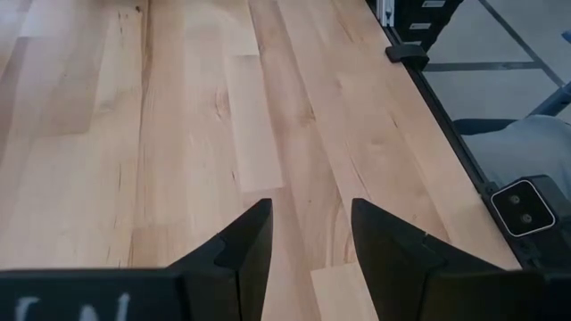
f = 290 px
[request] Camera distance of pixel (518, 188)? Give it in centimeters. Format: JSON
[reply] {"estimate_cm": 26.0}
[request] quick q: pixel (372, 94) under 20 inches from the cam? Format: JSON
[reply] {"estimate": true}
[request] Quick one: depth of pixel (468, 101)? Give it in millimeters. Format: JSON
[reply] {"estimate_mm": 1493}
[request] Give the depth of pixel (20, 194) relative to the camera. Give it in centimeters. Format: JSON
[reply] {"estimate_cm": 24.2}
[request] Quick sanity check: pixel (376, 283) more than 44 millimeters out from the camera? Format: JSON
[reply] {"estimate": true}
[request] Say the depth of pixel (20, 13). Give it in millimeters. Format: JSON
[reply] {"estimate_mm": 355}
